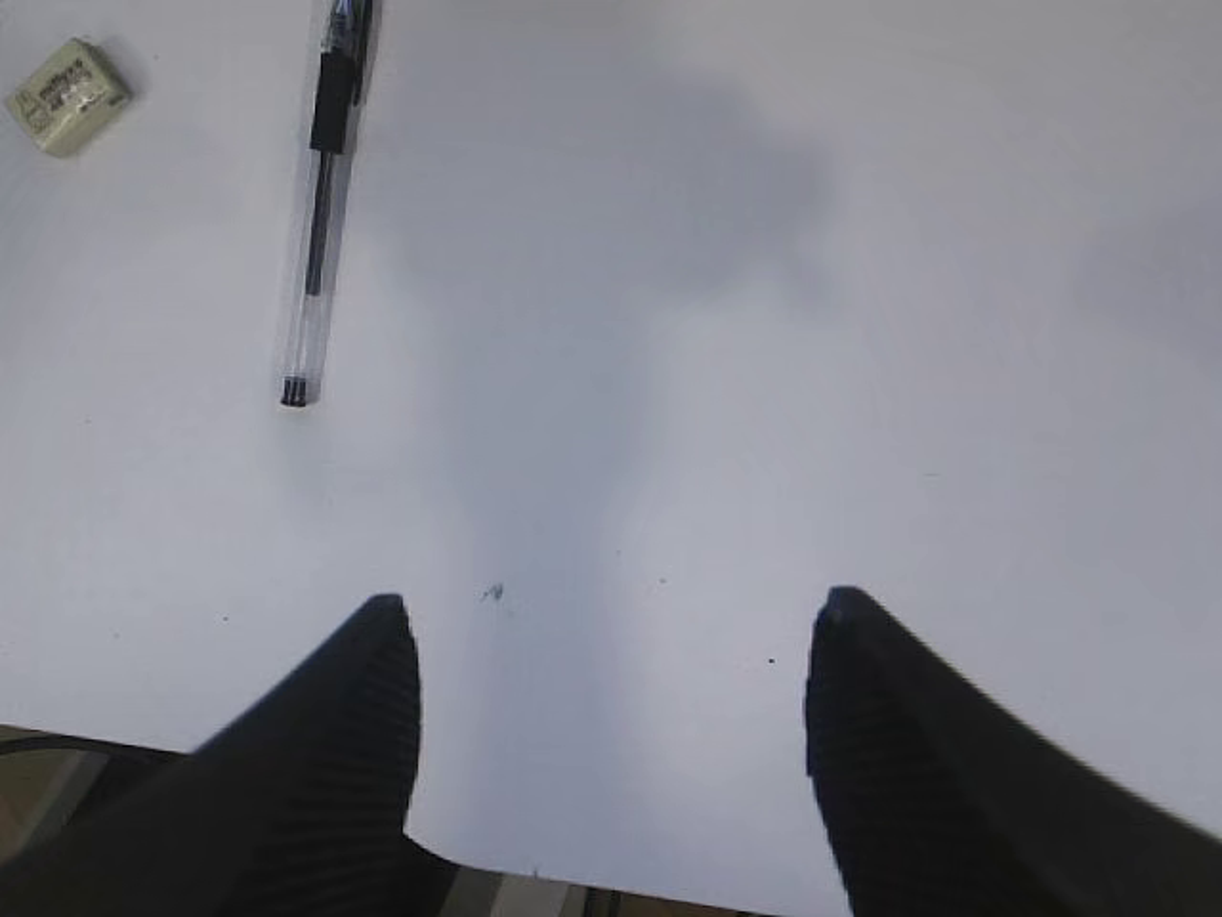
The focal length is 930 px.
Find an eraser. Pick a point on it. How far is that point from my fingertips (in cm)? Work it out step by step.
Where the fingertips would meet: pixel (606, 619), depth ≈ 12.1 cm
Eraser: pixel (67, 92), depth ≈ 29.9 cm
Ahead = object depth - fingertip depth = 29.9 - 12.1 = 17.8 cm
Right of the fingertips ≈ -17.2 cm
Down from the fingertips ≈ -13.0 cm
Total distance = √(ahead² + right² + down²) = √(17.8² + (-17.2)² + (-13.0)²) = 28.0 cm
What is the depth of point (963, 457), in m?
0.300
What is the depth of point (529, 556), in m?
0.314
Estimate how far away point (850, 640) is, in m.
0.101
